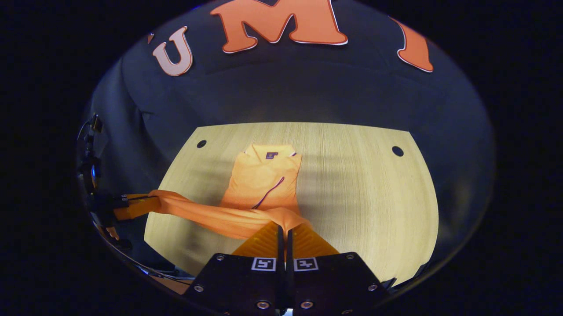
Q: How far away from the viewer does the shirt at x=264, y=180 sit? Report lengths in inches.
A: roughly 16.0 in
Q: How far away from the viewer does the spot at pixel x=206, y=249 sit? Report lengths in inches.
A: roughly 10.7 in
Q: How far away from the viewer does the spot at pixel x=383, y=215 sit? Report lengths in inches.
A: roughly 10.8 in
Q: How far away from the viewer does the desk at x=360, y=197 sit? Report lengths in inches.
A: roughly 12.9 in
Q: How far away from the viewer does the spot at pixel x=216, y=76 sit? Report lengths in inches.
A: roughly 15.2 in
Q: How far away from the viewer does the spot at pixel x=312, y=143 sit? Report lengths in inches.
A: roughly 19.3 in
